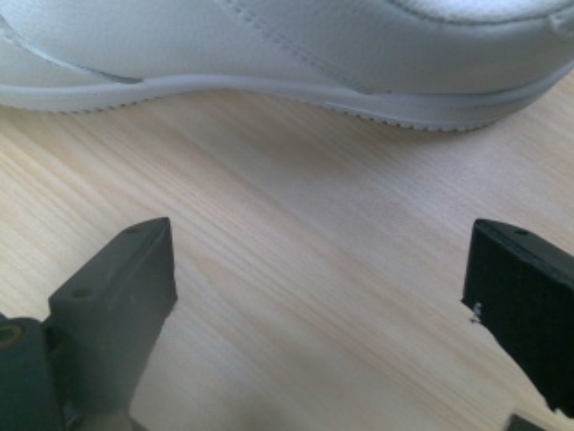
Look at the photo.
Operator: For this photo, is point [103, 320] or point [357, 342] closer to the camera?
Robot: Point [103, 320], it seems.
Operator: How much is the distance from point [357, 342] to point [103, 320], in centimetres?
Robot: It's about 11.4 centimeters.
Operator: Need depth of point [370, 158] from the camera. Measure in centimetres.
Robot: Estimated at 16.0 centimeters.
Operator: i need the depth for point [503, 270]
Measure in centimetres.
Robot: Roughly 8.5 centimeters from the viewpoint.
Operator: closer one? point [390, 277] / point [372, 31]
Robot: Point [372, 31] sits closer.
Operator: How far off is point [78, 230] from whoever took this picture, in centimetres?
Robot: Estimated at 16.7 centimeters.
Operator: Could you tell me how far apart point [370, 158] and point [390, 277] really are, in centimetres?
Robot: Straight line: 4.9 centimeters.
